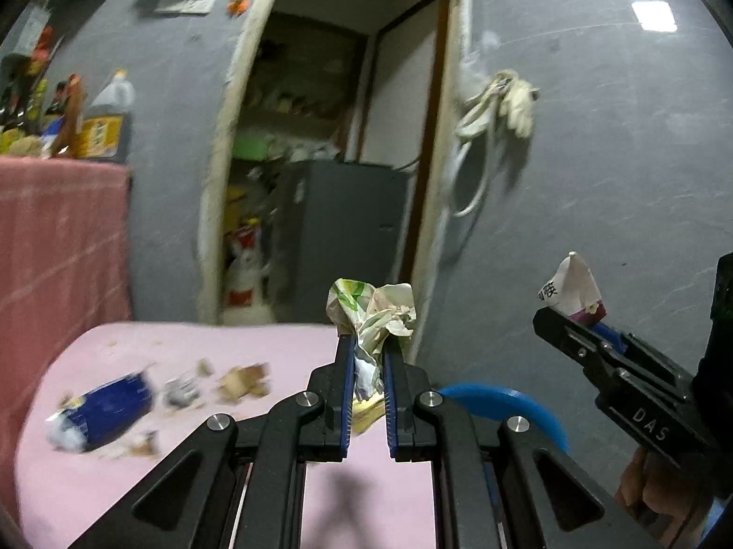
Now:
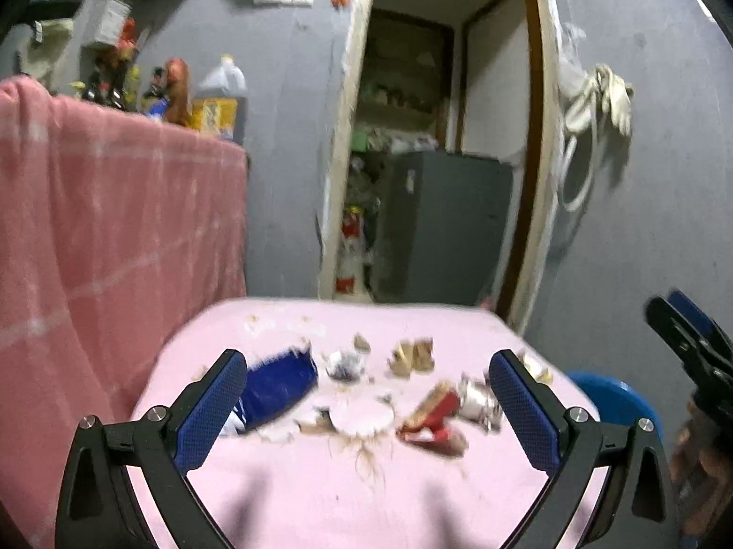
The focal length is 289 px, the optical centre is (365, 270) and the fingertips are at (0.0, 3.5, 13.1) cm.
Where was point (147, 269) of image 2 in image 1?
[22, 301]
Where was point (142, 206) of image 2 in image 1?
[13, 243]
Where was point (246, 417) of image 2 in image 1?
[89, 436]
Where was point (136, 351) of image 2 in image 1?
[19, 377]
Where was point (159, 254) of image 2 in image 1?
[33, 285]
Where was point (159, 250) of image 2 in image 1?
[32, 282]
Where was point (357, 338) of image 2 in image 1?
[204, 362]
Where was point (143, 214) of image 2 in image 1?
[14, 250]
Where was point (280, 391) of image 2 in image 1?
[114, 414]
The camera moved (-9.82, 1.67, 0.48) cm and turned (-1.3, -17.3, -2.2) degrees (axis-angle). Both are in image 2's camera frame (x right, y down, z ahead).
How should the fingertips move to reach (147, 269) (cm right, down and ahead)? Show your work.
In image 1: (22, 301)
Lens distortion: too large to triangulate
Estimated depth ≈ 23.8 cm
Right of the camera ≈ -22.8 cm
Down from the camera ≈ -0.1 cm
Offset = (right, down, depth) - fingertips = (-22.8, -0.1, 23.8) - (0.0, 3.5, 13.1) = (-22.8, -3.6, 10.7) cm
Would closing now pinch that exact spot? no
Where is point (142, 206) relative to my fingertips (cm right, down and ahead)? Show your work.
In image 1: (13, 243)
Lens distortion: too large to triangulate
Estimated depth ≈ 21.3 cm
Right of the camera ≈ -21.6 cm
Down from the camera ≈ -6.2 cm
Offset = (right, down, depth) - fingertips = (-21.6, -6.2, 21.3) - (0.0, 3.5, 13.1) = (-21.6, -9.7, 8.2) cm
Would closing now pinch that exact spot? no
